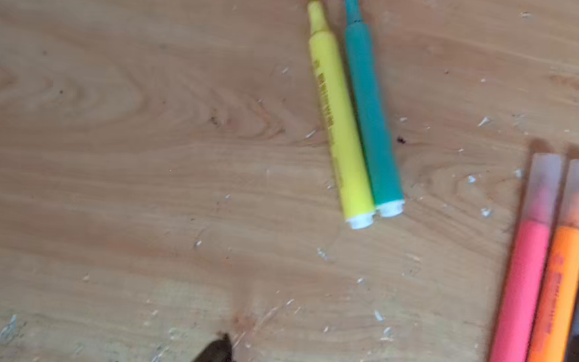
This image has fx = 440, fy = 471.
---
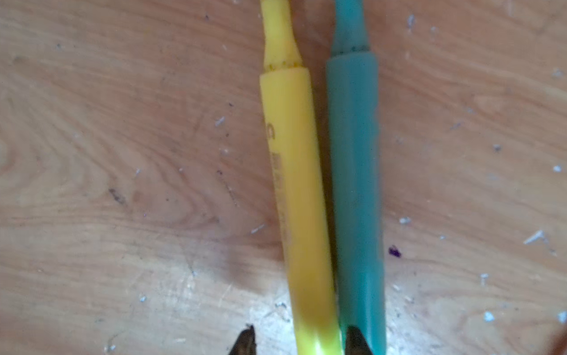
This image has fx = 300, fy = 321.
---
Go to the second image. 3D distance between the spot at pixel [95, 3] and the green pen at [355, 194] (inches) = 3.8
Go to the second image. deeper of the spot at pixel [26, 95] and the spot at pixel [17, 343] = spot at pixel [17, 343]
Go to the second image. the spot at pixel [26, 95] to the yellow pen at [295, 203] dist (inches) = 3.7
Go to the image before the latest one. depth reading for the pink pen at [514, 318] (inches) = 8.2
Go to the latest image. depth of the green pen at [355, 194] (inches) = 3.5
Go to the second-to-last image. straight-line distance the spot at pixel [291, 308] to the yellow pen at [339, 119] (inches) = 3.5
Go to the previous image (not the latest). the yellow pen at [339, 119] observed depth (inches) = 9.0
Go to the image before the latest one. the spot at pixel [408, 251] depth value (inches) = 9.0
